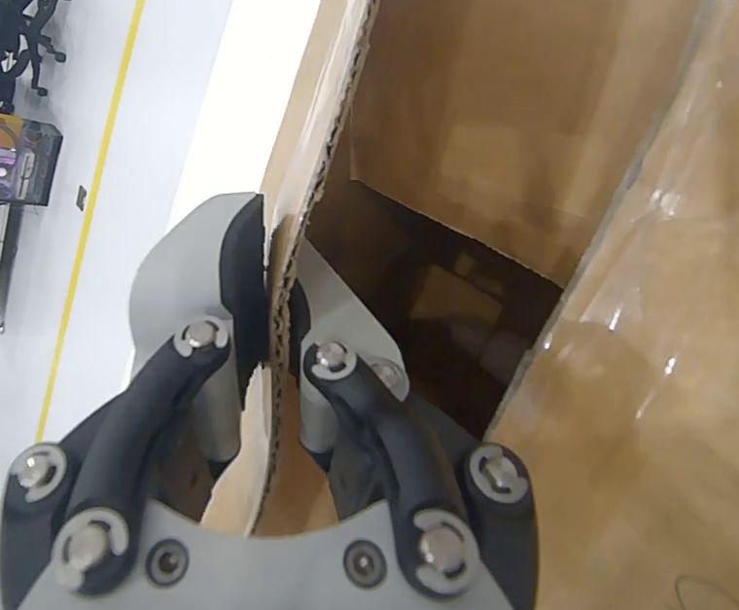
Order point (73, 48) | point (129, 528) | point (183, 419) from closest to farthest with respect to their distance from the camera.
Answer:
point (129, 528) → point (183, 419) → point (73, 48)

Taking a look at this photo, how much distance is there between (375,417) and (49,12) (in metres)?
3.485

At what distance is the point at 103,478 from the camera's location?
0.219ft

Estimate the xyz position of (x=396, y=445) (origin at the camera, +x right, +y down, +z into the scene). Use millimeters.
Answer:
(4, 22, 80)

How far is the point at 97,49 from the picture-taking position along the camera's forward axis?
6.723ft

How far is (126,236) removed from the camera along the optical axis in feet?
6.082

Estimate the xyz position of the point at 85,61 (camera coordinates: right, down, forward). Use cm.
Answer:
(-153.4, -132.1, 213.3)

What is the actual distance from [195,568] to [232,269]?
0.059 meters

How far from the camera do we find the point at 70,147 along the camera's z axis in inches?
88.08

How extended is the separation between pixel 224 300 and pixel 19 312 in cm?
351.4

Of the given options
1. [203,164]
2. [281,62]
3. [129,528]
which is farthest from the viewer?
[203,164]

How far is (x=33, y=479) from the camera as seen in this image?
2.57 inches

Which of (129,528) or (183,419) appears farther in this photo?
(183,419)

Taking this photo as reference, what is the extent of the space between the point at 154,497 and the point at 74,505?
0.012 m

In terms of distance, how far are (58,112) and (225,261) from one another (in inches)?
122.59

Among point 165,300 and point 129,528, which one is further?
point 165,300

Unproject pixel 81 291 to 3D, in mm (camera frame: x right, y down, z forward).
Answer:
(-1455, -47, 2148)

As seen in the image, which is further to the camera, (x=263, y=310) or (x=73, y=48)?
(x=73, y=48)

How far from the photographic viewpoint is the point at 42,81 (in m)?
2.508

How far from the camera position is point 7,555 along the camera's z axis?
0.059 meters

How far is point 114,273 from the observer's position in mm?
1915

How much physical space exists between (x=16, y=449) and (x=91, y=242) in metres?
1.751

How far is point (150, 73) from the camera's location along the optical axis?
1.739m
